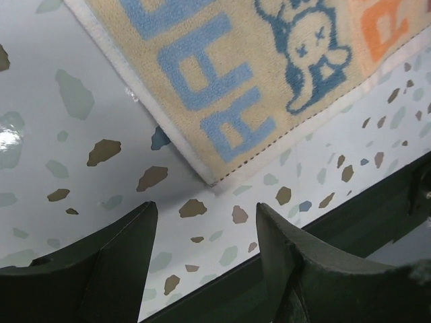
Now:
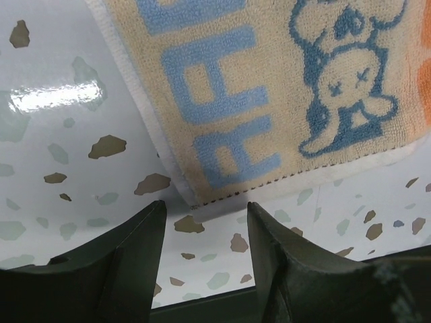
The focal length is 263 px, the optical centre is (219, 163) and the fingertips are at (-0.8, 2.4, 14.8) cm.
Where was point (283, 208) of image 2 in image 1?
[270, 172]
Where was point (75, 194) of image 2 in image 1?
[80, 206]
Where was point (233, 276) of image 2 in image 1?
[241, 247]
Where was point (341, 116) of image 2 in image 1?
[312, 72]
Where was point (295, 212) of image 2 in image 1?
[281, 172]
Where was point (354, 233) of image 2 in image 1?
[332, 179]
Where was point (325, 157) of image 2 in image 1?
[309, 110]
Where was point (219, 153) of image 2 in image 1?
[224, 129]
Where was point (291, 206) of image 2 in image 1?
[276, 168]
